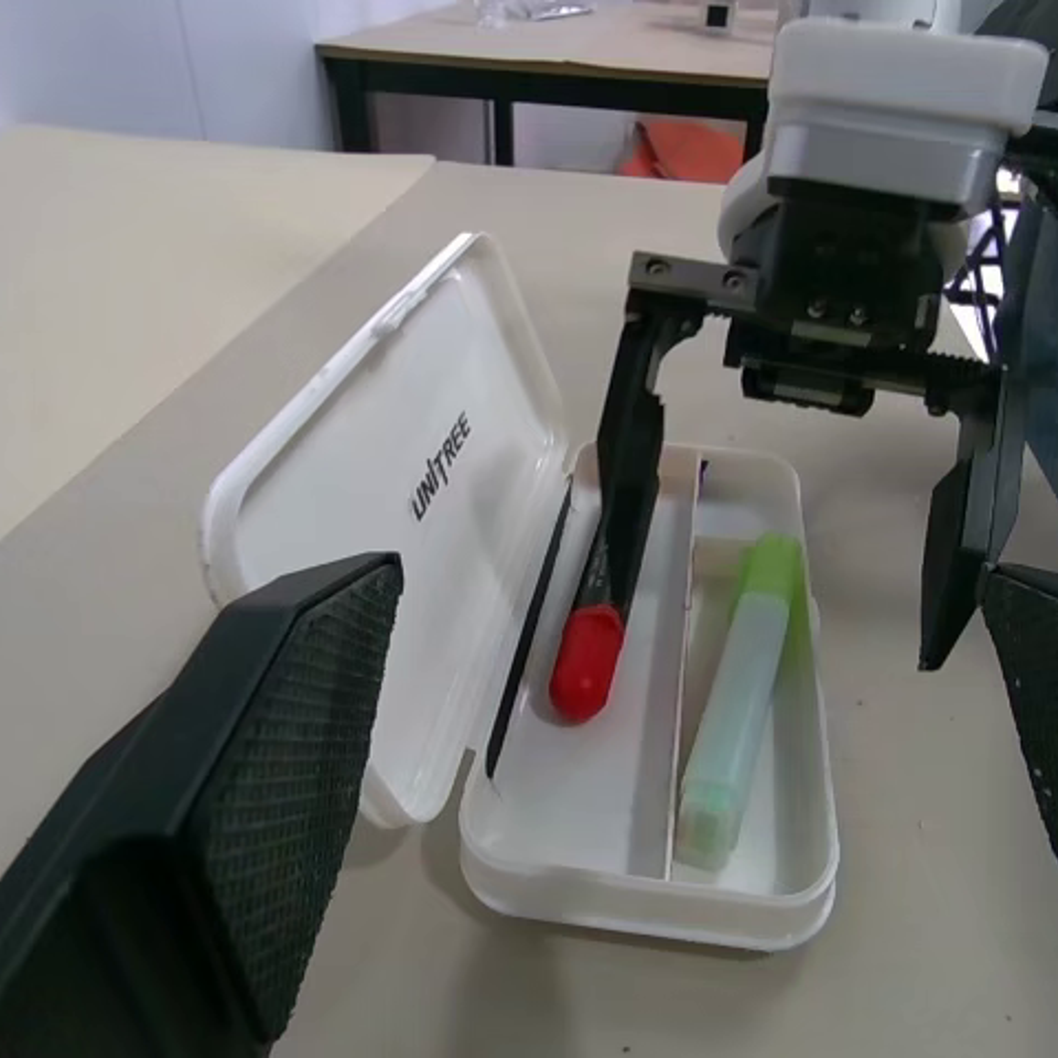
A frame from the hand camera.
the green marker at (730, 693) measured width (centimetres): 1.5
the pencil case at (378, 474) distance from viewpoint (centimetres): 20.3
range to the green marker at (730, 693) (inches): 9.3
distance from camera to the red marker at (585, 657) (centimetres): 24.0
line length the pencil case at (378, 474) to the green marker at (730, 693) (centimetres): 10.9
